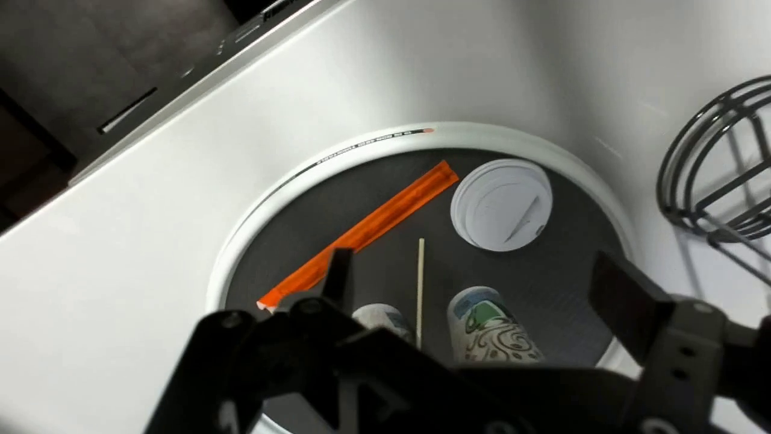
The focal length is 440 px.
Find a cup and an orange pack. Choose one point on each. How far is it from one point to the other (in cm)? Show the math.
Cup: pixel (488, 335), depth ≈ 36.9 cm
Orange pack: pixel (440, 178), depth ≈ 37.7 cm
Gap across the image ≈ 13.7 cm
Depth gap = 37.7 - 36.9 = 0.8 cm
Total distance = √(gap across the image² + depth gap²) = √(13.7² + 0.8²) = 13.7 cm
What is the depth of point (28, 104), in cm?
123.2
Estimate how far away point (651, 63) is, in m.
0.369
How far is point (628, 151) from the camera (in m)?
0.409
